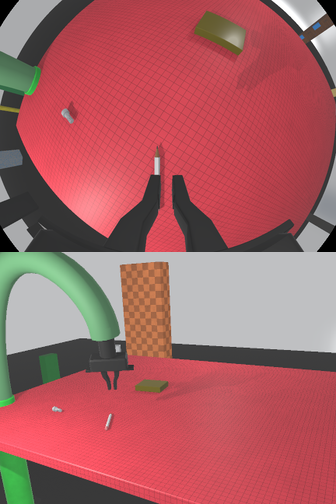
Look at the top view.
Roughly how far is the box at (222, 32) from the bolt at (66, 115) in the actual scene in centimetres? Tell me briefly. Measured point to point, the box at (222, 32) and the bolt at (66, 115) are 33.3 cm apart.
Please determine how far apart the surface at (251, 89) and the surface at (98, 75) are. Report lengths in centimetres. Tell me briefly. Measured point to point, the surface at (251, 89) and the surface at (98, 75) are 28.8 cm apart.
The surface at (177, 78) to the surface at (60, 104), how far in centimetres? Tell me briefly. The surface at (60, 104) lies at a distance from the surface at (177, 78) of about 24.5 cm.
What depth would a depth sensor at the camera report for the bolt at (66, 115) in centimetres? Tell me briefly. The camera is separated from the bolt at (66, 115) by 16.9 cm.
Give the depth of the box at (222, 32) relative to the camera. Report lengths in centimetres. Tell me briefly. Measured from the camera, the box at (222, 32) is 16.9 cm away.
